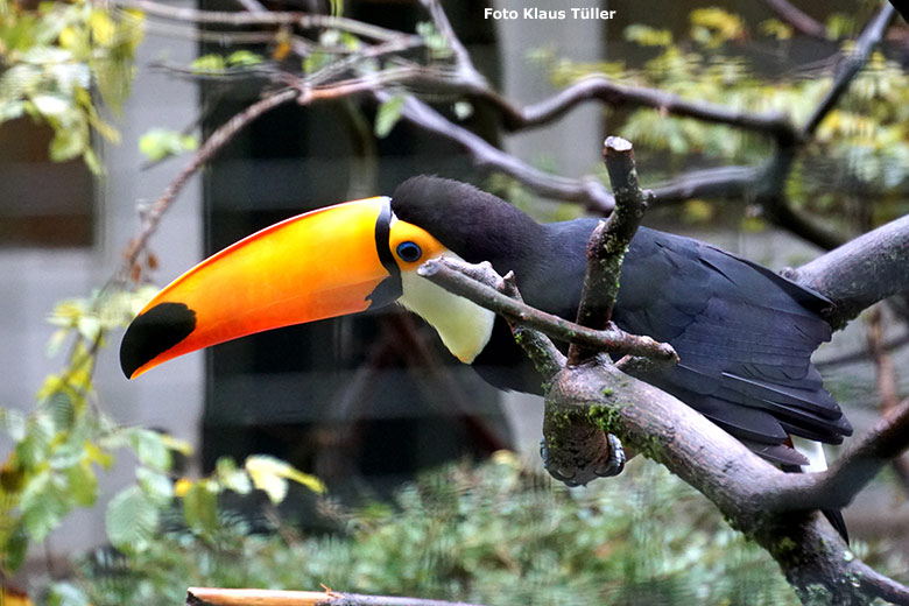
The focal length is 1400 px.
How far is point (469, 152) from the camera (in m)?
1.270
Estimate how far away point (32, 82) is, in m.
1.183
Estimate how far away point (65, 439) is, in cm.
115.8
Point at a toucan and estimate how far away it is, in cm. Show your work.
Pixel: (470, 223)
Opposite edges: (167, 287), (825, 339)
Apparent size = √((825 - 167)² + (339 - 287)²) = 660 px
True size ≈ 43.0 cm
Depth = focal length · true size / apparent size = 1400 · 43.0 / 660 = 91.2 cm
